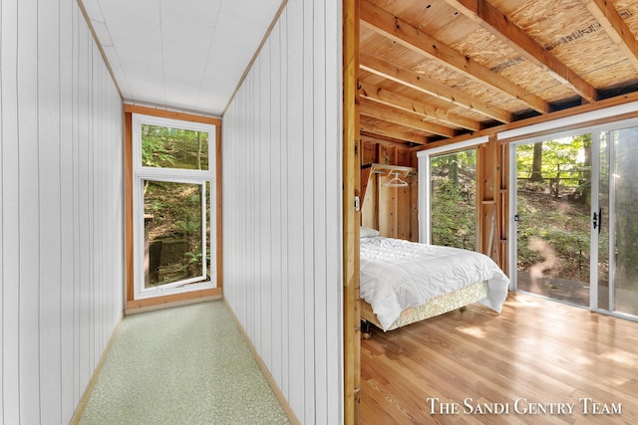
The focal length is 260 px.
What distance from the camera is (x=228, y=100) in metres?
3.01

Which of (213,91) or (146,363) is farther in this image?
(213,91)

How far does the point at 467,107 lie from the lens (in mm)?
3311

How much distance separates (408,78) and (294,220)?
2.04 metres

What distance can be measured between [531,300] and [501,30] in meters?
3.43

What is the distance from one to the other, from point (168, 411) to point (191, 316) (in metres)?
1.52

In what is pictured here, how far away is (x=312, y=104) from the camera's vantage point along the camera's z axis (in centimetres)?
130

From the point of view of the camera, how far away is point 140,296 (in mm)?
3139

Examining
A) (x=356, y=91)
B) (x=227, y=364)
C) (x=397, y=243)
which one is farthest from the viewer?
(x=397, y=243)

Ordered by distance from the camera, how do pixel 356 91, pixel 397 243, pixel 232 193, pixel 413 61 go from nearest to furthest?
pixel 356 91
pixel 413 61
pixel 232 193
pixel 397 243

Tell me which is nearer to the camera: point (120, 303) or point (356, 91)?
point (356, 91)

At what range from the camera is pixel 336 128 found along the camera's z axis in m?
1.11

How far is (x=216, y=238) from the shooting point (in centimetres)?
357

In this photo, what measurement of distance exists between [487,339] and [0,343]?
317 cm

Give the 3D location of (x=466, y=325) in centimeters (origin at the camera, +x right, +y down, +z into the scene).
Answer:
(155, 120, 271)

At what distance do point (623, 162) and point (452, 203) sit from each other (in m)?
2.17

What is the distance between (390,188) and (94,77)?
467 cm

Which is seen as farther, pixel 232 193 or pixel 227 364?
pixel 232 193

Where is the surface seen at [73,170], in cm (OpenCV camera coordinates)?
(-147, -25, 154)

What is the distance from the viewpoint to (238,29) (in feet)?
5.98

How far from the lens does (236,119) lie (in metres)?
2.75

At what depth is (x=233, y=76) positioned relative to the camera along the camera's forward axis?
2459mm

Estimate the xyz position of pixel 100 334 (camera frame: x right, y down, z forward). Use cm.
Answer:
(-172, 97, 202)
